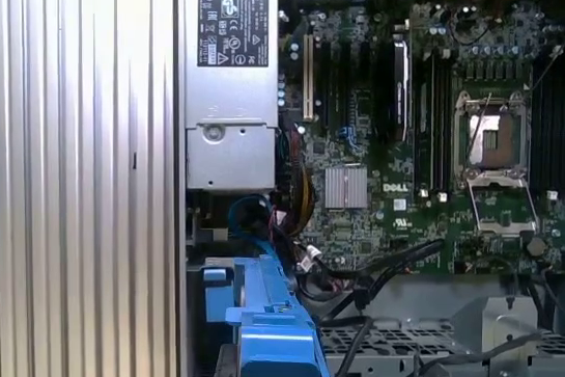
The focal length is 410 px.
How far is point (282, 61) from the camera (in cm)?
42.1
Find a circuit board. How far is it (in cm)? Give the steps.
Position in the image: (416, 203)
Edges: (420, 5), (423, 271)
Size in pixels = √((423 - 420)² + (271 - 5)²) = 266 px
Physical size ≈ 27.4 cm
Depth = focal length · physical size / size in pixels = 410 · 27.4 / 266 = 42.2 cm
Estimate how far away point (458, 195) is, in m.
0.432
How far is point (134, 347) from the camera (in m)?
0.462
